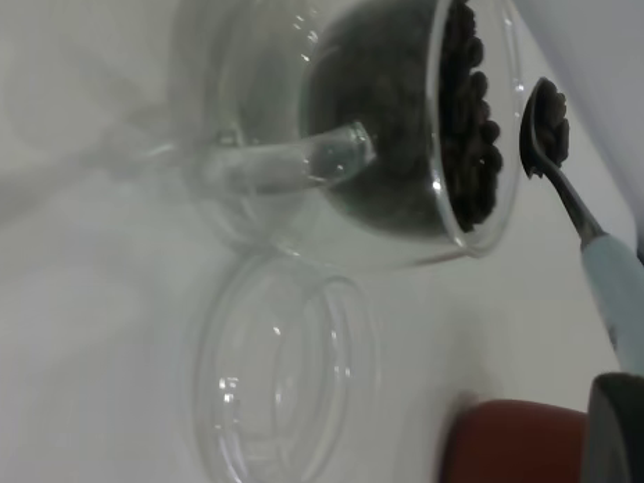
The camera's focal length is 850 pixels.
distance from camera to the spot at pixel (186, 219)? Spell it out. ten inches
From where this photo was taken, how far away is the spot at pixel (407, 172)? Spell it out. nine inches
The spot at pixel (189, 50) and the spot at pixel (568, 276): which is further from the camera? the spot at pixel (568, 276)
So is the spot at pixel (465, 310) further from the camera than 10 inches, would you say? yes
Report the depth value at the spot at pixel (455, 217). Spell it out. ten inches
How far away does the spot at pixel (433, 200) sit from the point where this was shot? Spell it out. nine inches
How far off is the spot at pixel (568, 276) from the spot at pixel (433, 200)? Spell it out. twenty inches
